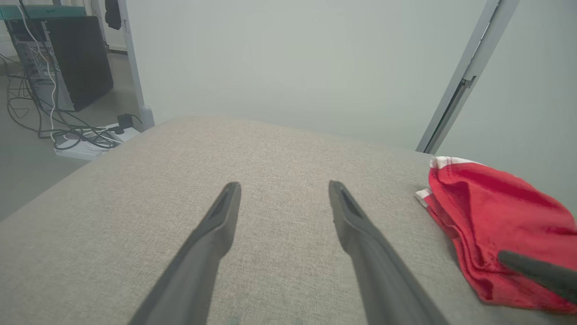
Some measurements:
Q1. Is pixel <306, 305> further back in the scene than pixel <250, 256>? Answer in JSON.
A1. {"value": false}

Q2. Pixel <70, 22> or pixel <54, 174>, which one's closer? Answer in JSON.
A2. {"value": "pixel <54, 174>"}

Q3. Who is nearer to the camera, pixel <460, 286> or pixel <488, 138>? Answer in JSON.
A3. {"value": "pixel <460, 286>"}

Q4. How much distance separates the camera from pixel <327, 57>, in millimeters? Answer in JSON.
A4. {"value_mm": 639}

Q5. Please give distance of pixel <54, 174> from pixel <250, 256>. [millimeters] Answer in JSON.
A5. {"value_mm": 1085}

